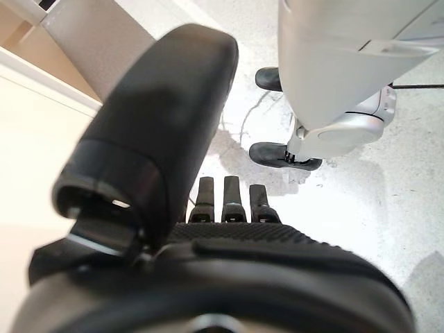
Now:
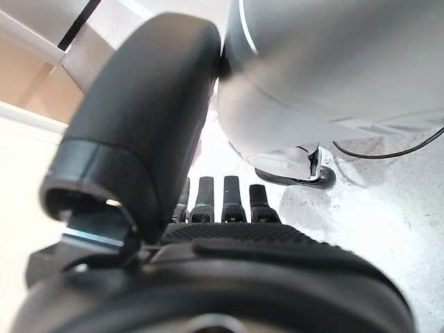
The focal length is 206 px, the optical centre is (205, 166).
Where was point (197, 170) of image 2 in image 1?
hidden
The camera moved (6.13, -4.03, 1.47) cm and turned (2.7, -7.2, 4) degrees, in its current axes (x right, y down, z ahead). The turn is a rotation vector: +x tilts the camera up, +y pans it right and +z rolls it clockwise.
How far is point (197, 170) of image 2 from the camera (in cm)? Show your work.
Same point in image 1: hidden, so can't triangulate
Depth ≈ 60.3 cm
